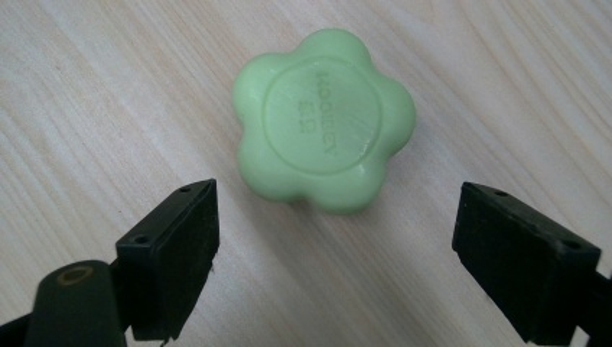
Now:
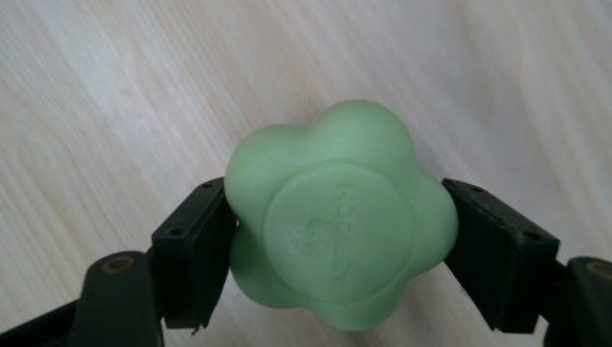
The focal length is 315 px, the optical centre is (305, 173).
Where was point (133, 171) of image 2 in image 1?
[112, 100]
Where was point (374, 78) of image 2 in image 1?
out of view
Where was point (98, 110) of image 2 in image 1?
[75, 47]
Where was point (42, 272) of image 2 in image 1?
[24, 210]
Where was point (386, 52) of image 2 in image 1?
out of view
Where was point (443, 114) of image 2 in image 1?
[393, 18]
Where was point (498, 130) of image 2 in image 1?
[444, 27]
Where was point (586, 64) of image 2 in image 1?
out of view
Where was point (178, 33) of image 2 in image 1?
out of view
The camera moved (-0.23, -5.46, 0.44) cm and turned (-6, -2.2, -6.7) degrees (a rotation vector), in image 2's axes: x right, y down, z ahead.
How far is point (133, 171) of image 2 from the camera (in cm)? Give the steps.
In image 1: (112, 100)
Lens distortion: small
Corrected for the turn = (112, 100) rotated by (6, 2.2, 6.7) degrees = (134, 44)
Shift in y = 44 - 171 = -127 px
Pixels from centre = 44 - 173 = -129 px
Depth = (focal length * move down - pixels from centre * move ahead) / shift = (315 * (-5.46) - (-129) * 0.44) / (-127) = (-1719.9 - (-56.76)) / (-127) = -1663.14 / (-127) = 13.1 cm
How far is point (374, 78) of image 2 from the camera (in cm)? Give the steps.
In image 1: out of view, so can't triangulate
Estimated depth ≈ 12.5 cm
